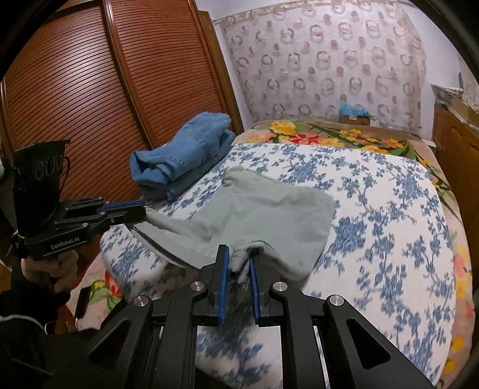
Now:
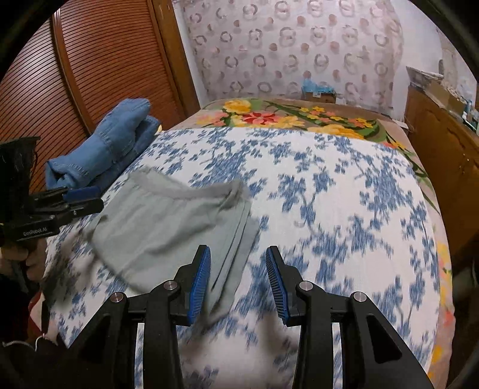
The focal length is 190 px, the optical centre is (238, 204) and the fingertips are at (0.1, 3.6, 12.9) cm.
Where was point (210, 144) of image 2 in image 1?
[286, 155]
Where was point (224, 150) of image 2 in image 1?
[298, 160]
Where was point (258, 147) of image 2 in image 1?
[323, 159]
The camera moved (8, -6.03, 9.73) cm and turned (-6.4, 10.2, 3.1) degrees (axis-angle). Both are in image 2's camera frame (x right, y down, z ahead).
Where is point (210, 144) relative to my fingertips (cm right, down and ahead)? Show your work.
Match in image 1: (286, 155)
Lens distortion: too large to triangulate
Depth by eye ≈ 33.4 cm
Right of the camera ≈ -5.1 cm
Down from the camera ≈ -11.0 cm
From the fingertips = (right, down, depth) - fingertips = (-5.1, -11.0, 33.4) - (0.1, 3.6, 12.9) = (-5.2, -14.6, 20.5) cm
Between the fingers? no
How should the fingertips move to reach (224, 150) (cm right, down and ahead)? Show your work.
Match in image 1: (298, 160)
Lens distortion: too large to triangulate
Depth by eye ≈ 31.7 cm
Right of the camera ≈ -2.4 cm
Down from the camera ≈ -9.2 cm
From the fingertips = (right, down, depth) - fingertips = (-2.4, -9.2, 31.7) - (0.1, 3.6, 12.9) = (-2.5, -12.8, 18.8) cm
Between the fingers? no
